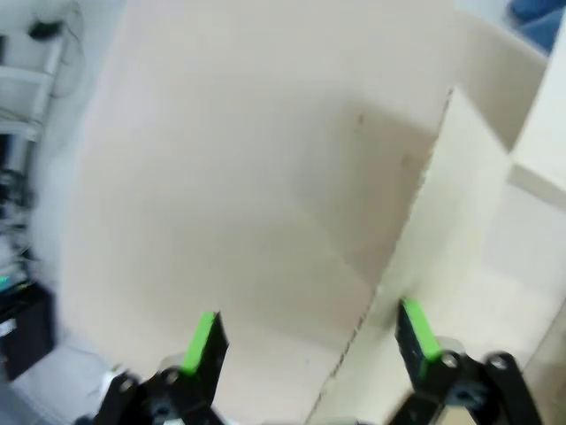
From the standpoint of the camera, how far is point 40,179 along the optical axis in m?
1.319

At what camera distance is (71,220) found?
1.232 feet

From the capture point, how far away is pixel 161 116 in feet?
1.072

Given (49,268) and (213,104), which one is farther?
(49,268)

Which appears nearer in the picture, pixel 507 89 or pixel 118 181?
pixel 507 89

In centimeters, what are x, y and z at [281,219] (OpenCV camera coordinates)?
(-0.1, 0.2, 32.3)

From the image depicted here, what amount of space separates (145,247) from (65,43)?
150.7 cm

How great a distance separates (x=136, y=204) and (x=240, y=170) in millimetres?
136

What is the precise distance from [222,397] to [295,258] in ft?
0.750

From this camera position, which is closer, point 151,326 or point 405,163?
point 405,163

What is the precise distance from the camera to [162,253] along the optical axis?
355 mm

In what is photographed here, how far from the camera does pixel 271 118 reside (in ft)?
1.008

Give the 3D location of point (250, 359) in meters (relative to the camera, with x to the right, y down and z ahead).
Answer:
(-0.039, 0.171, 0.361)

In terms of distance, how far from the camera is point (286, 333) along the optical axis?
34.6 centimetres

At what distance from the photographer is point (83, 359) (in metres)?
1.392

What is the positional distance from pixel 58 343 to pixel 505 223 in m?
2.027

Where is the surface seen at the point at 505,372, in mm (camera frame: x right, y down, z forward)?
(69, 48, 74)

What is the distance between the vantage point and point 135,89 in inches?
12.90

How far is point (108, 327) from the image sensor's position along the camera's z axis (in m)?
0.395

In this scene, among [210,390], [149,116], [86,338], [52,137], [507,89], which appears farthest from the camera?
[52,137]

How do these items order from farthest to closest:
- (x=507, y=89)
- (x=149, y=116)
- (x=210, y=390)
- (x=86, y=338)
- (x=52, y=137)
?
1. (x=52, y=137)
2. (x=86, y=338)
3. (x=149, y=116)
4. (x=507, y=89)
5. (x=210, y=390)

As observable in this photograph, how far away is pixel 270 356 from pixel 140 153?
281mm

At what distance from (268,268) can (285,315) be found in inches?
2.26
